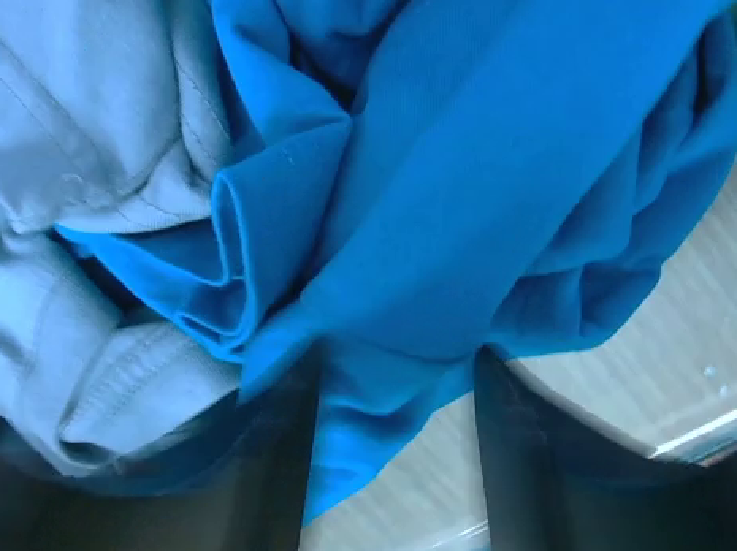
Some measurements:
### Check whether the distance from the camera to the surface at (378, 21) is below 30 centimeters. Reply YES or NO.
YES

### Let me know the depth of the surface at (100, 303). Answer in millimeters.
It's roughly 202 millimeters from the lens.

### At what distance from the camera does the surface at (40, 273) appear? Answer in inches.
Looks like 7.8 inches.

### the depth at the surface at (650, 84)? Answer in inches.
It's about 4.4 inches away.

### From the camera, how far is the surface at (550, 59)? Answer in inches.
4.4 inches.

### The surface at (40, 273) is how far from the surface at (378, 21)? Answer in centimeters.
About 13.2 centimeters apart.

